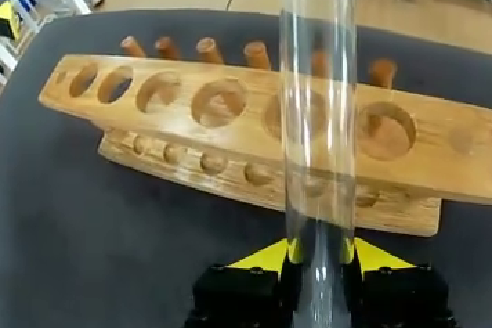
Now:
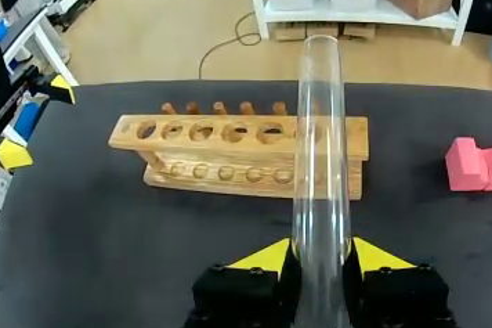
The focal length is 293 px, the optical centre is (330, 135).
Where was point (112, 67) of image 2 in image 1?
[135, 1]
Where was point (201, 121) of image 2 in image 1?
[166, 70]
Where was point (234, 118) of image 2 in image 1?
[226, 71]
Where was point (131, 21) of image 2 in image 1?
out of view
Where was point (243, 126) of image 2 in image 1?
[239, 90]
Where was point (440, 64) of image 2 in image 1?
[488, 39]
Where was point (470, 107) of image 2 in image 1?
out of view
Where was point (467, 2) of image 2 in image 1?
out of view
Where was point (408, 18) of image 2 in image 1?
out of view
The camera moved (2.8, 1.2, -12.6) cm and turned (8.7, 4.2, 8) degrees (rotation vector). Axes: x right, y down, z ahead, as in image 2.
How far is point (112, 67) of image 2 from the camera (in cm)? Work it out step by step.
Match in image 1: (135, 1)
Lens distortion: too large to triangulate
Depth by eye ≈ 167.3 cm
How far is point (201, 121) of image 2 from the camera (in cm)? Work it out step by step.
Match in image 1: (166, 70)
Lens distortion: too large to triangulate
Depth by eye ≈ 23.3 cm
